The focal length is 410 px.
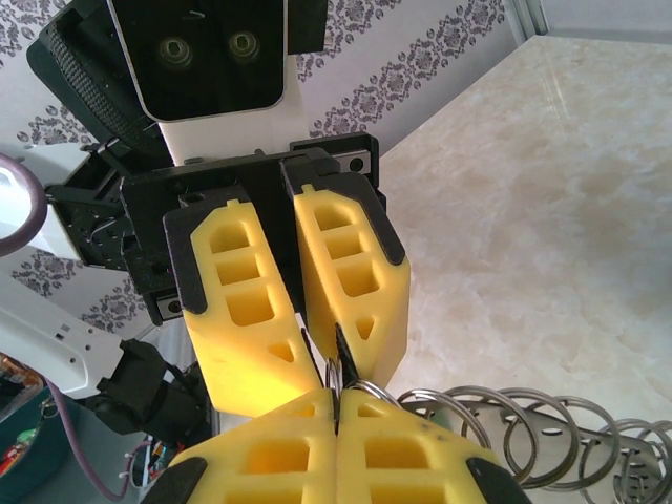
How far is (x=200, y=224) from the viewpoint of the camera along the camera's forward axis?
0.388 feet

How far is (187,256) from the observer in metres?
0.110

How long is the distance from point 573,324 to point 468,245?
0.150 meters

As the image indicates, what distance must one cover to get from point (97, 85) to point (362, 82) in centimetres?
58.5

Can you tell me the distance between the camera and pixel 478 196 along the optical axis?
0.504 m

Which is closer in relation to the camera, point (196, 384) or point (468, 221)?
point (468, 221)

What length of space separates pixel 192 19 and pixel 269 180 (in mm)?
52

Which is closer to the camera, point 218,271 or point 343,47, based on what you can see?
point 218,271

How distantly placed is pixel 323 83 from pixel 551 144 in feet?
1.213

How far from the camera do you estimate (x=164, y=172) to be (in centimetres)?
13.6

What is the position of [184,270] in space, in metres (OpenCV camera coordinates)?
(-0.040, 0.004, 0.108)

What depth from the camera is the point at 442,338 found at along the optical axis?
1.320 ft

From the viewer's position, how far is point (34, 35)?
547mm

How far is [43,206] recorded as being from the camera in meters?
0.227

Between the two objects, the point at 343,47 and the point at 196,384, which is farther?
the point at 343,47

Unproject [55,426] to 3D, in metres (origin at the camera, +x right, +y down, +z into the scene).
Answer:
(-0.440, 0.267, 0.639)

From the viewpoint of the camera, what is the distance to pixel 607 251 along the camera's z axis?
36.0cm
